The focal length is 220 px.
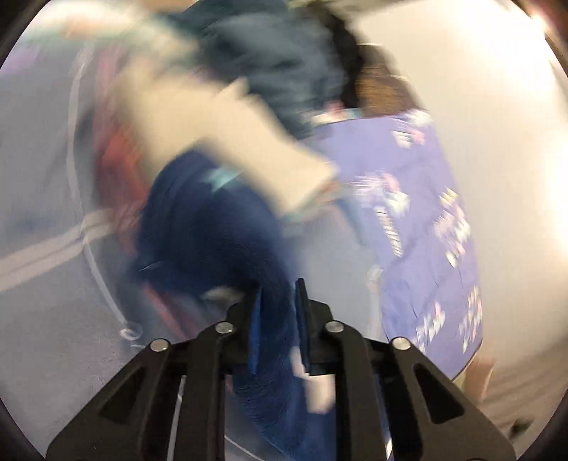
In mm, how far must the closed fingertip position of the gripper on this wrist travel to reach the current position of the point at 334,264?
197

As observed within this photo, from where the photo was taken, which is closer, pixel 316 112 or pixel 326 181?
pixel 326 181

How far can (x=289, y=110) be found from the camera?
37.6 cm

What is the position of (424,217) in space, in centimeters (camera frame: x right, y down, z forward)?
(58.7, -5.7, 74.5)

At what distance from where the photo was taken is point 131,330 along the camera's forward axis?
0.113 metres

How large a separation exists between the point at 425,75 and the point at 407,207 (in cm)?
82.1

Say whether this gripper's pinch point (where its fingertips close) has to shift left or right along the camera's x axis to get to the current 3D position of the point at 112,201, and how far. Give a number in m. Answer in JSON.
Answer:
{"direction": "left", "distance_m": 0.134}

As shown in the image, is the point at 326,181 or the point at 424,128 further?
the point at 424,128

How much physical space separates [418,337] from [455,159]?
876 millimetres

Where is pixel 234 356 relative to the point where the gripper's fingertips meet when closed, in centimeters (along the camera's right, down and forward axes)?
(-1.5, 0.8, -6.6)

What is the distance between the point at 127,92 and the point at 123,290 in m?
0.164

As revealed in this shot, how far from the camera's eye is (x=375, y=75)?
2.479ft

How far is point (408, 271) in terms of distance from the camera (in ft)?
2.038

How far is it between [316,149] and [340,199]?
0.129 meters

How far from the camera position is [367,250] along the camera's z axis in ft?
1.577

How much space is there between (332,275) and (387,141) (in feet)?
2.341

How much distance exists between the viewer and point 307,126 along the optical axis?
0.432m

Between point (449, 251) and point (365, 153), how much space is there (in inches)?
23.78

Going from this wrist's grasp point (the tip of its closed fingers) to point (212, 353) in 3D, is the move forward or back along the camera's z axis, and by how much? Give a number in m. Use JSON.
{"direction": "back", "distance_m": 0.069}

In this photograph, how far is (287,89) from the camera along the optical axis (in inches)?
14.10

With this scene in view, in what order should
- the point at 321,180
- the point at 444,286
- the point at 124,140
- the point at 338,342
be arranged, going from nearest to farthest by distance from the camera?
the point at 338,342 < the point at 124,140 < the point at 321,180 < the point at 444,286

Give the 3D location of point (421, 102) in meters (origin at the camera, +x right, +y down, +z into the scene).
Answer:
(0.741, -0.673, 0.808)

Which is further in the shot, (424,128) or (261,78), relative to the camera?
(424,128)

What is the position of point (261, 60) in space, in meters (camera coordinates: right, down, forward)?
(-0.034, -0.319, 0.316)

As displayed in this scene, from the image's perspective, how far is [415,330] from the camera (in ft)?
2.009

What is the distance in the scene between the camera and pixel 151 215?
0.113 meters

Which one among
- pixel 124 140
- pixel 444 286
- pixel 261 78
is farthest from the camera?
pixel 444 286
